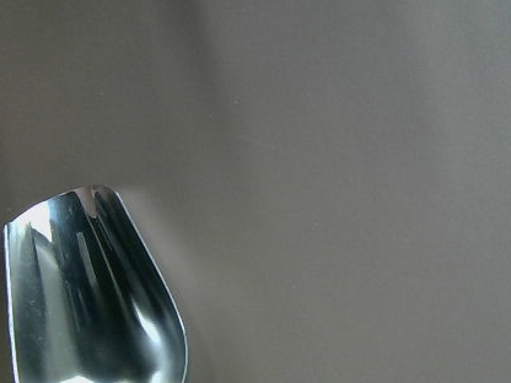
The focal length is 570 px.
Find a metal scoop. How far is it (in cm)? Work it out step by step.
Location: (98, 324)
Opposite edges: (12, 374), (187, 361)
Span in pixels = √((187 − 12)² + (374 − 361)²) = 175 px
Actual span ≈ 10.1 cm
Depth = focal length × actual span / span in pixels = 570 × 10.1 / 175 = 32.9 cm
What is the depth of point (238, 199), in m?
0.349
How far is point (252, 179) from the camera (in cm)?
34.9
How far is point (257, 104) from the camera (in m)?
0.346
